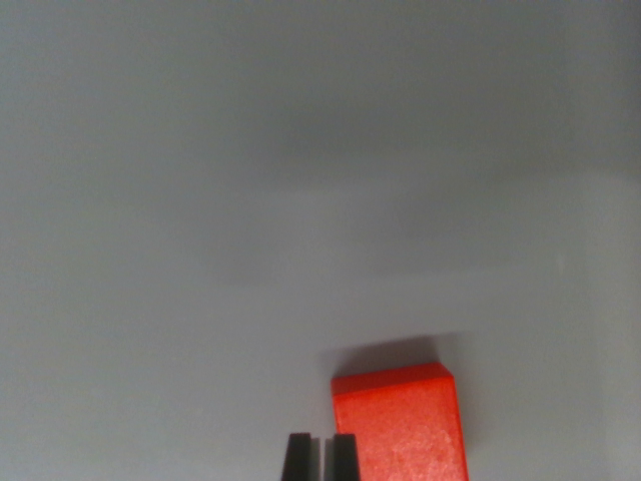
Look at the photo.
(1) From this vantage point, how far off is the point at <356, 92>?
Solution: Its depth is about 23.1 centimeters.
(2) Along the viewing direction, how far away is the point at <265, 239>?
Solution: Around 23.4 centimeters.
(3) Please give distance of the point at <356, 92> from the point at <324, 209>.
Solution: About 4.6 centimeters apart.
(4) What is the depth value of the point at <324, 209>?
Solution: 23.5 centimeters, roughly.
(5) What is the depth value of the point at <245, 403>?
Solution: Around 23.9 centimeters.
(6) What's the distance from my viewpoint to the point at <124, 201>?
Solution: Approximately 22.9 centimeters.
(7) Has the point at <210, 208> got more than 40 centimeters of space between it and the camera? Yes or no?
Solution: no
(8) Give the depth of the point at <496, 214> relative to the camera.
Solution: Depth: 23.8 centimeters.
